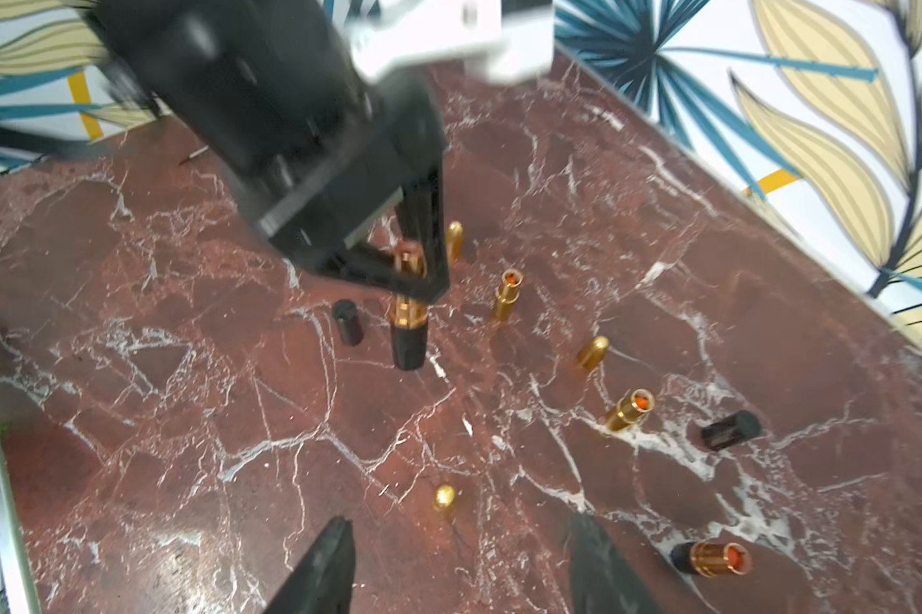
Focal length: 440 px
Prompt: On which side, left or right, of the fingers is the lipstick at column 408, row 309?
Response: left

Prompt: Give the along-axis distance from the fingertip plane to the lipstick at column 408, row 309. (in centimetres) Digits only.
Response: 13.0

